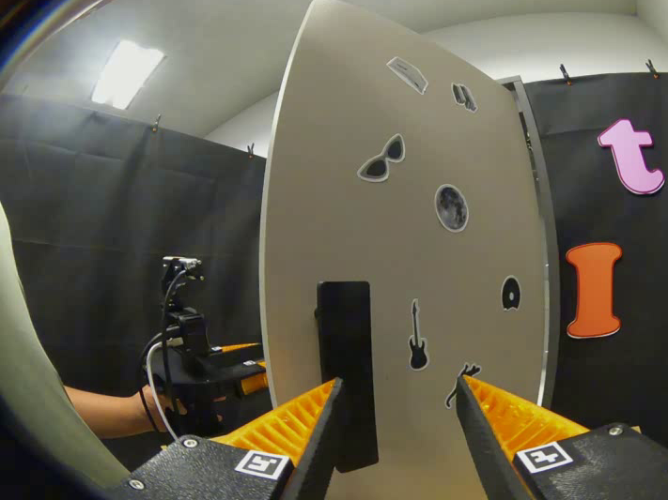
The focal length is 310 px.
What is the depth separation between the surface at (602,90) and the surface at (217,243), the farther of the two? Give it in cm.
Something like 76.7 centimetres.
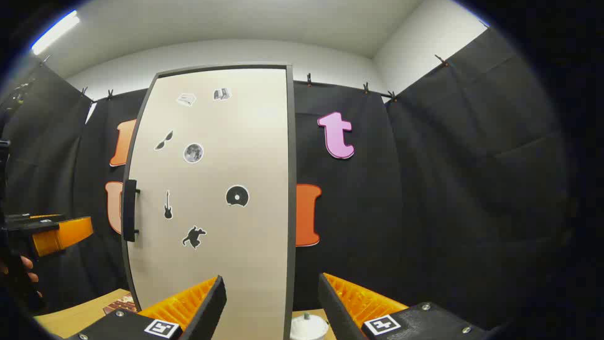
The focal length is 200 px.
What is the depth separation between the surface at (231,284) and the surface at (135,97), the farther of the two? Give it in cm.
Something like 55.8 centimetres.
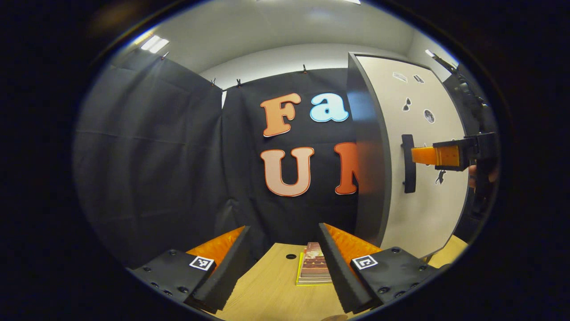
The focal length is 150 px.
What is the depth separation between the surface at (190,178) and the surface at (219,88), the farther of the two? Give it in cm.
Something like 24.1 centimetres.
